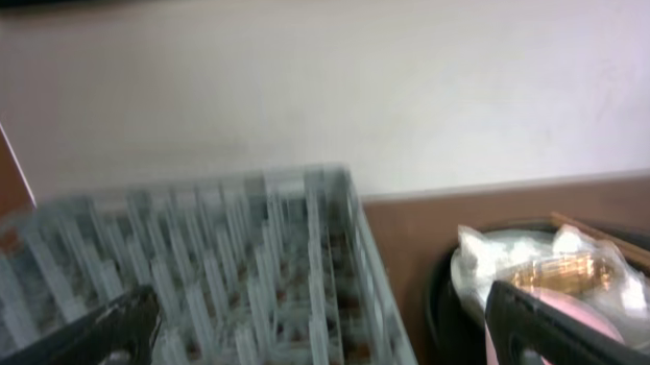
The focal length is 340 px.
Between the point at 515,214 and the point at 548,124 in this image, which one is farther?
the point at 548,124

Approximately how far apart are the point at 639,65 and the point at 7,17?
103.4 centimetres

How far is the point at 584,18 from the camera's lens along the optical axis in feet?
1.769

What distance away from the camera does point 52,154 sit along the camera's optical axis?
612mm

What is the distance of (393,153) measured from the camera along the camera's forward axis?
62.0 cm

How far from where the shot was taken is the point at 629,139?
61.3 centimetres

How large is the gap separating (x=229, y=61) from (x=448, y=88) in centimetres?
37.3

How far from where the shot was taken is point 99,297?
1.359ft

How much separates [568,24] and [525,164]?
23.9 cm

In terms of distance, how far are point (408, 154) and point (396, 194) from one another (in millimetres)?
80

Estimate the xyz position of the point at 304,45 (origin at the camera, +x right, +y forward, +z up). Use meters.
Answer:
(-0.034, 0.553, 0.225)

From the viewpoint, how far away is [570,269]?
33.6cm

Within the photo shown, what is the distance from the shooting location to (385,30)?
54.6cm

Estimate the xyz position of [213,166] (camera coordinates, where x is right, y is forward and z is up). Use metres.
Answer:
(-0.206, 0.625, 0.030)

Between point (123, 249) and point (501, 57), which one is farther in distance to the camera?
point (501, 57)

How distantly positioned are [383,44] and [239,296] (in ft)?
1.441

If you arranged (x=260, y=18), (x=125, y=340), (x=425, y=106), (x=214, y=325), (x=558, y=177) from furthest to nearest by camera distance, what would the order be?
(x=558, y=177), (x=425, y=106), (x=260, y=18), (x=214, y=325), (x=125, y=340)

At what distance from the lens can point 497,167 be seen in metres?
0.631

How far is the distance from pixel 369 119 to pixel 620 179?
0.487m

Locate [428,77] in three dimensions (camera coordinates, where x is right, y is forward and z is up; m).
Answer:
(0.175, 0.572, 0.178)

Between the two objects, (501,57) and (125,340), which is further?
(501,57)

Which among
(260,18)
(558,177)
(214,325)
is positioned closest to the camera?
(214,325)

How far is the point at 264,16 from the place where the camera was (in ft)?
1.763
